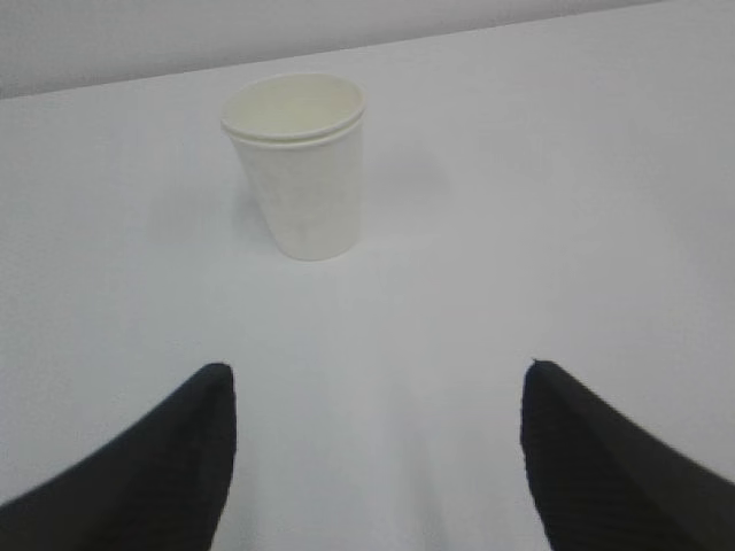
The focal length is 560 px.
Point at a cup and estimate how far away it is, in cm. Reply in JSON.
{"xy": [295, 168], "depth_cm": 27.7}
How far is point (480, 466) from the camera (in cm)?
22.3
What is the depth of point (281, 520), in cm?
21.4
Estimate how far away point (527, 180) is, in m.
0.36
